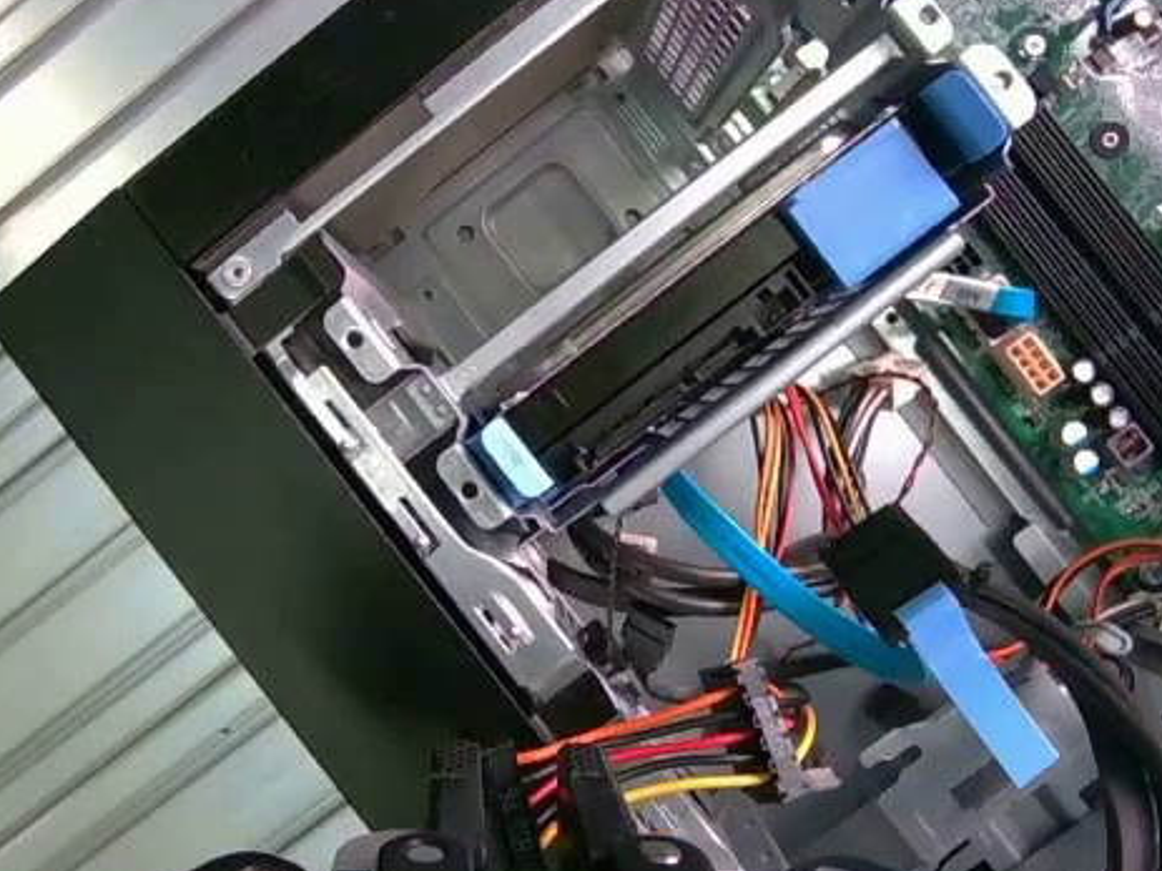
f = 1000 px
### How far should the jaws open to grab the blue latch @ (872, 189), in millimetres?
27 millimetres

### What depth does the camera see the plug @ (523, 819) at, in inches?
6.6 inches

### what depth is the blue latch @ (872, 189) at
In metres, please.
0.184 metres

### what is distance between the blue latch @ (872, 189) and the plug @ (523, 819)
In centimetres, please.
13.0 centimetres

